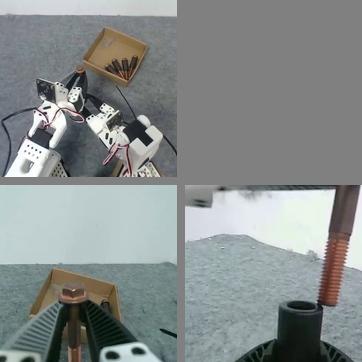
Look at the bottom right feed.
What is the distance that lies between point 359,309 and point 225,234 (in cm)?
44.0

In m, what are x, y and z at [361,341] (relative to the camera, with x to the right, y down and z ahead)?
(0.088, 0.068, 0.267)

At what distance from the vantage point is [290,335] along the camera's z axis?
111mm

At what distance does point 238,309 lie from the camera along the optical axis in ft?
1.092

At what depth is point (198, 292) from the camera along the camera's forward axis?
0.383m

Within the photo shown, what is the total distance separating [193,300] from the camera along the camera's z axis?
36.3cm

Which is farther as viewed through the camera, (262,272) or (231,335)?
(262,272)

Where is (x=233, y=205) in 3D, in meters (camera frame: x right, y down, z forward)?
(-0.092, -0.159, 0.665)

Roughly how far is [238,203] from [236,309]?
37.9cm

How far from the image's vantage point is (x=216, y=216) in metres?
0.731

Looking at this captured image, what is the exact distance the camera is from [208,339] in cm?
27.8

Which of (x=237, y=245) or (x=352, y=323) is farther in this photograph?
(x=237, y=245)

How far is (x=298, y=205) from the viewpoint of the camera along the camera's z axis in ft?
1.746

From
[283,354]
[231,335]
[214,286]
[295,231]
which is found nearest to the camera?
[283,354]

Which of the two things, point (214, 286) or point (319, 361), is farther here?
point (214, 286)

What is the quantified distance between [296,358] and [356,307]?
0.245 meters

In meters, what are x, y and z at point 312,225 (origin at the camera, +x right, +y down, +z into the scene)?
(0.074, -0.091, 0.524)

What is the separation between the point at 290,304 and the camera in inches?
4.74

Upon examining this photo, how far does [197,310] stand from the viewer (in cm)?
33.6

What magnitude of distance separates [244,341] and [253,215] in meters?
0.408

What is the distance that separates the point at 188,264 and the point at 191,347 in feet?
0.811

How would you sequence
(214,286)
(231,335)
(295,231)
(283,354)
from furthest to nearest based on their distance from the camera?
(295,231) → (214,286) → (231,335) → (283,354)
